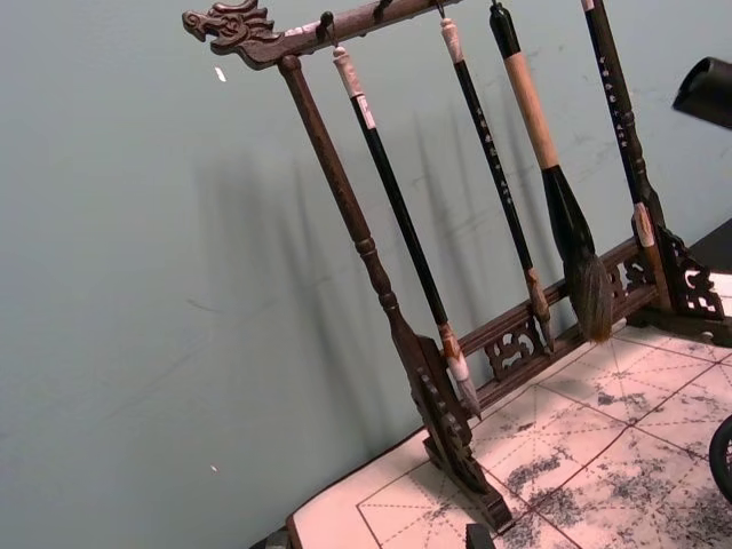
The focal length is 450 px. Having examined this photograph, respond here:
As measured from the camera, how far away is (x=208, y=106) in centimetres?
33.9

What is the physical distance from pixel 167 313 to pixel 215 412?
0.090m

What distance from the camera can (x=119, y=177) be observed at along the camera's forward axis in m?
0.324

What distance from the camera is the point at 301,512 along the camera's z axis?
0.299 metres

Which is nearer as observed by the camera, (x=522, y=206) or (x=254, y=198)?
(x=254, y=198)

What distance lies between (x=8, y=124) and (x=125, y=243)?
0.104 meters

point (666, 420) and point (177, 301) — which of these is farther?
point (177, 301)

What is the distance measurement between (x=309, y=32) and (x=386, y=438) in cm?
33.4

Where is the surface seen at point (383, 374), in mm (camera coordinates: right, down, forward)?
(14, 97, 409)

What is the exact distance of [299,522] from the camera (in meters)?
0.292

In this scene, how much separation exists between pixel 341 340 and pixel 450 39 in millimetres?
249

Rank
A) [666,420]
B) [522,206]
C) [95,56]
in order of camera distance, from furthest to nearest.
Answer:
[522,206]
[95,56]
[666,420]

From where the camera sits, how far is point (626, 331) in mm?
359

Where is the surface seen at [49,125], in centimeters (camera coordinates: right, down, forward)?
(-21.8, -9.8, 30.6)

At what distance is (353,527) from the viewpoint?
278mm

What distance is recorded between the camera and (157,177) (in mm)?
333

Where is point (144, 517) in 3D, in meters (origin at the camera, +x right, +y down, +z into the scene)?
(-0.178, 0.200, 0.357)

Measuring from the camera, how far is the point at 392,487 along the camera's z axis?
299 mm

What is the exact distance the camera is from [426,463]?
314mm

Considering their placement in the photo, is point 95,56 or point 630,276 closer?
point 95,56

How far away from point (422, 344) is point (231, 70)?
248 millimetres

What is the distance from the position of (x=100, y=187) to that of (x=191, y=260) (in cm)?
8.1

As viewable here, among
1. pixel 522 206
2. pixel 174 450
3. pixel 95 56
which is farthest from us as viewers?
pixel 522 206
